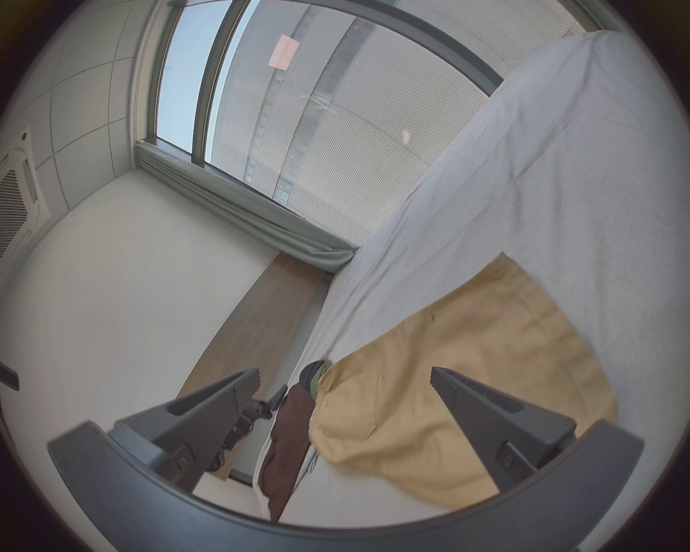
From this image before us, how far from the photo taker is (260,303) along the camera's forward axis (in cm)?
111.6

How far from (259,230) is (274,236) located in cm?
13.0

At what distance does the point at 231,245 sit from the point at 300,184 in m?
0.676

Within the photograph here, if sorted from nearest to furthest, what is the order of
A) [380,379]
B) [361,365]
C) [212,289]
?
[380,379], [361,365], [212,289]

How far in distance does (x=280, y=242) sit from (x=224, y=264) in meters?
0.429

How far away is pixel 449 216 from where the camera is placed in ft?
1.337

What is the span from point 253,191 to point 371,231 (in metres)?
0.998

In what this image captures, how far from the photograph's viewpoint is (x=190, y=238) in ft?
3.664

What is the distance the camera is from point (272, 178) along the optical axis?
124.1cm

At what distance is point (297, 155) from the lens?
1092mm

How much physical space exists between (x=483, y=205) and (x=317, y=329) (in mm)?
892

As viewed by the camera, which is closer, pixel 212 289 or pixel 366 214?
pixel 212 289

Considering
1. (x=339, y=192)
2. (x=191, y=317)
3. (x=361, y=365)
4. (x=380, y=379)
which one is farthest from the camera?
(x=339, y=192)

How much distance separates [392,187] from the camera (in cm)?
107.6

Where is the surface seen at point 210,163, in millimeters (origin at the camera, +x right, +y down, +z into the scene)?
(-1153, -987, 1250)

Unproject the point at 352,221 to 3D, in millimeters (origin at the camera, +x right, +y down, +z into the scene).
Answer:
(63, -400, 1315)

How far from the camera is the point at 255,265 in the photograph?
4.140 ft

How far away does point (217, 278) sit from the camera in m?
1.085

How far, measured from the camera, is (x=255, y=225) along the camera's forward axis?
125.0cm

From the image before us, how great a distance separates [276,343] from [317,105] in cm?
142.1

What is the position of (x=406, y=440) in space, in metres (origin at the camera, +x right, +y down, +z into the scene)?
(0.074, 0.191, 0.167)

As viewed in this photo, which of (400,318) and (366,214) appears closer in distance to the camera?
(400,318)

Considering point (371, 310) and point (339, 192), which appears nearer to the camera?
point (371, 310)
